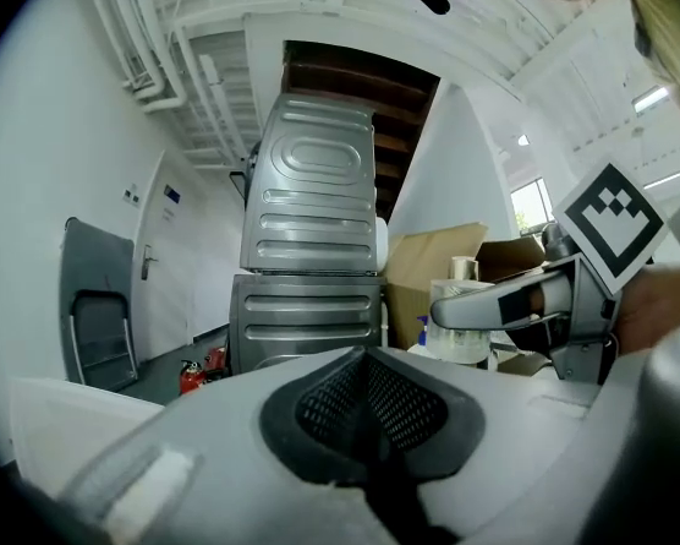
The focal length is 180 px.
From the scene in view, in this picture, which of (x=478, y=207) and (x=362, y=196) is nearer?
(x=362, y=196)

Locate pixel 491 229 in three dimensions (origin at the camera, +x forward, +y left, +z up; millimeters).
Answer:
(868, -890, 245)

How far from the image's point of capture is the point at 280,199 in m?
0.598

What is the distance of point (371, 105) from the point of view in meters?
1.155

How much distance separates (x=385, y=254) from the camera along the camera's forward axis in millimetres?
706

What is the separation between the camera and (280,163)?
1.983 feet

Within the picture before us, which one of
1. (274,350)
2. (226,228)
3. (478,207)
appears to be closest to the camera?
(274,350)

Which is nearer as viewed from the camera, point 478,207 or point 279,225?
point 279,225

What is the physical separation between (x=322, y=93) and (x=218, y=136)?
3.705ft

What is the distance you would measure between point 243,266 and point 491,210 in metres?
1.287

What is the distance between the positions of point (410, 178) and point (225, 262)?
9.802ft

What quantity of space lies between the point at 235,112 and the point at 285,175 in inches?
68.44

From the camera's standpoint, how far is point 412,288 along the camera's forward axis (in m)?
0.557

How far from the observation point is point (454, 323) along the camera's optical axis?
0.138m

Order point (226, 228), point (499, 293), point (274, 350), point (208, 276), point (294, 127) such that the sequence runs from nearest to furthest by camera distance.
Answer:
point (499, 293), point (274, 350), point (294, 127), point (208, 276), point (226, 228)

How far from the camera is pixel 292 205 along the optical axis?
0.604m

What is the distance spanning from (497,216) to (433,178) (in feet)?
2.598

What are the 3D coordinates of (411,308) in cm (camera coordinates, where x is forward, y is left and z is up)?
(57.1, -23.1, -11.9)

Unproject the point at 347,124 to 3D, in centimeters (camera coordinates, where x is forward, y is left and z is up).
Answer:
(66.6, -2.1, 64.5)

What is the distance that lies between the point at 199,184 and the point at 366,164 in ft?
8.223

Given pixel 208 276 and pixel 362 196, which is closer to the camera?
pixel 362 196

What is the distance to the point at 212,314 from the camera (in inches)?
99.82

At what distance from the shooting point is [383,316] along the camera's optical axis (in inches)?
26.04
